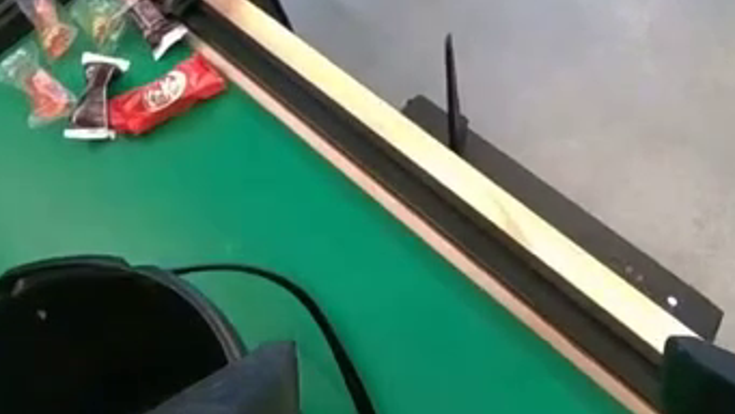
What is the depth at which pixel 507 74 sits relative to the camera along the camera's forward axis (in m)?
1.536

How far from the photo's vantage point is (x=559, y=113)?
1.453 m

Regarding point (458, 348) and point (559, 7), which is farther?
point (559, 7)

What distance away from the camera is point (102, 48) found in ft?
1.785

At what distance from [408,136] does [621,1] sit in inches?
52.34

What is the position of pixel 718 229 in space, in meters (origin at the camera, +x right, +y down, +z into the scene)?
(0.651, 0.041, 1.246)

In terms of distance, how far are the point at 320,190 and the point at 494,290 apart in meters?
0.127

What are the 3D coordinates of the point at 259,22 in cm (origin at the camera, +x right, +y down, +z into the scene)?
(-7.5, -13.0, 51.4)

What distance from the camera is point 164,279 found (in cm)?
26.9

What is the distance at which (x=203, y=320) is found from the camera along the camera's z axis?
25.9 cm

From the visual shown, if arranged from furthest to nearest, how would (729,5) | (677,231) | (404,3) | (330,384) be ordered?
(404,3) > (729,5) > (677,231) > (330,384)

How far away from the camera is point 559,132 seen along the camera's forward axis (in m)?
1.432

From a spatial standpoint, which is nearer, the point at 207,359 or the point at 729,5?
the point at 207,359

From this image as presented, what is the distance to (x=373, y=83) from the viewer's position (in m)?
1.609

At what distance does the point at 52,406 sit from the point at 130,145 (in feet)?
0.686

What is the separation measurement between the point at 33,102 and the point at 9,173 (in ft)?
0.196

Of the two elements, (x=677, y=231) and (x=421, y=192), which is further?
(x=677, y=231)

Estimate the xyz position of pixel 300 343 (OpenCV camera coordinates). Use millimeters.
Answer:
(-36, 76, 388)

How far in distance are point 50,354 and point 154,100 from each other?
0.713ft

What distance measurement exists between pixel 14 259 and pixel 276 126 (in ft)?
0.625

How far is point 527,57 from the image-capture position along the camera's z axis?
1.547 metres

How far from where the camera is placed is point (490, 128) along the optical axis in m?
1.475

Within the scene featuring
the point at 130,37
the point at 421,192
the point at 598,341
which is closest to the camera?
the point at 598,341
